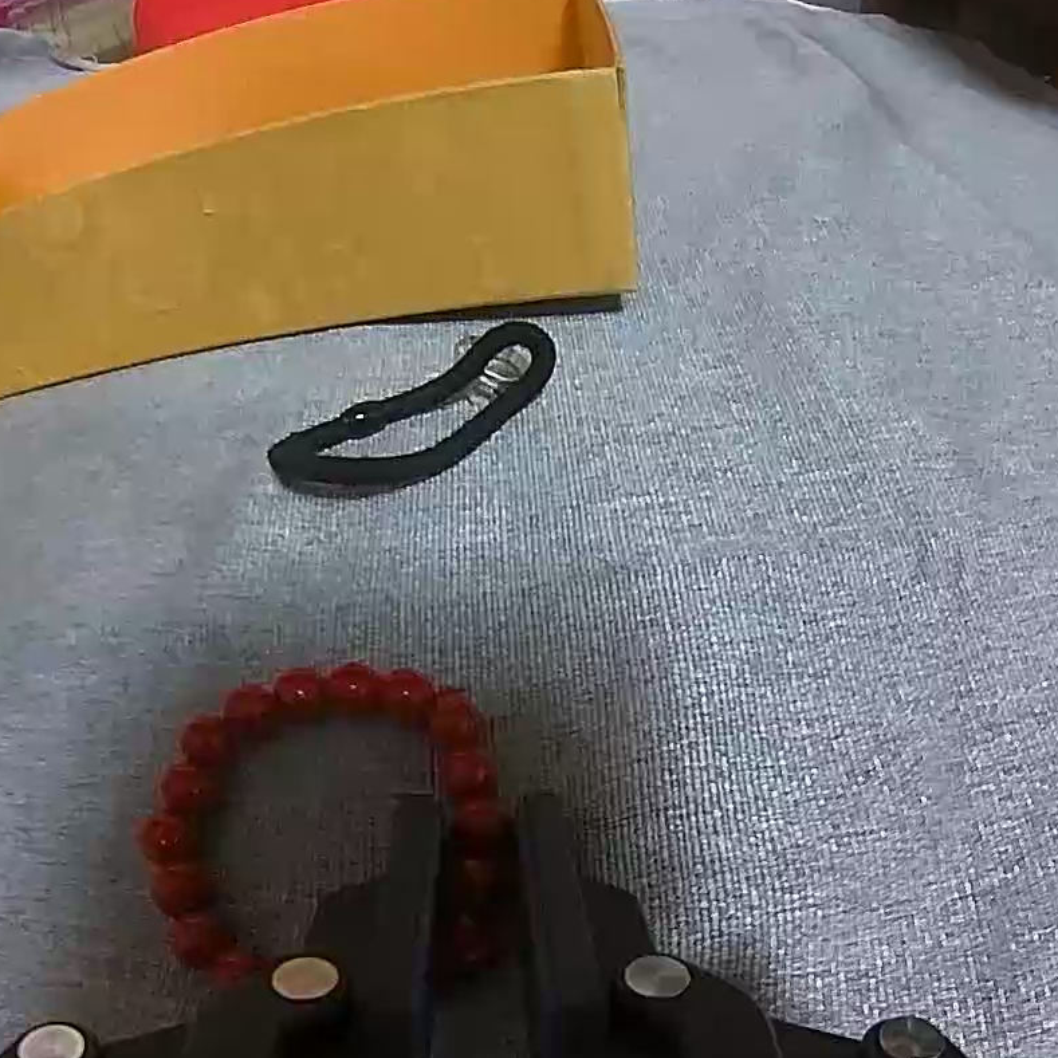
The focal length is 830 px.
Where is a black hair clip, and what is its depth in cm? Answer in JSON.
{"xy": [302, 461], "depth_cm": 17.9}
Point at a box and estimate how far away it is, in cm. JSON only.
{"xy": [390, 152], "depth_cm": 17.0}
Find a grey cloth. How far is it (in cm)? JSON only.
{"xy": [950, 594], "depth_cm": 13.6}
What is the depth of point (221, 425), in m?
0.199
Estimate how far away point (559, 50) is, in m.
0.304
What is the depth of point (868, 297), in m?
0.192
